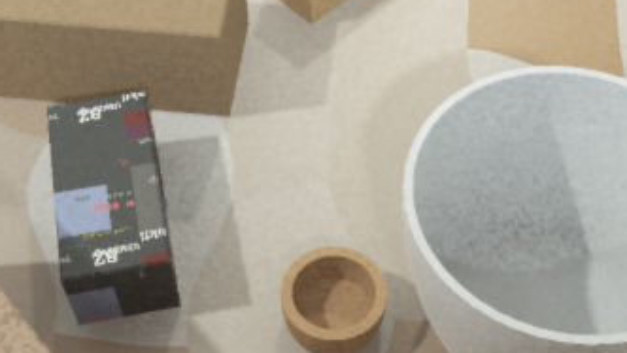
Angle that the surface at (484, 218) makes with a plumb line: 19°
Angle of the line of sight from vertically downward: 35°
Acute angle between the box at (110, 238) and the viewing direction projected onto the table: 11°
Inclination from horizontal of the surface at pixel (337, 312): 0°
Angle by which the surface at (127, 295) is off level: 90°
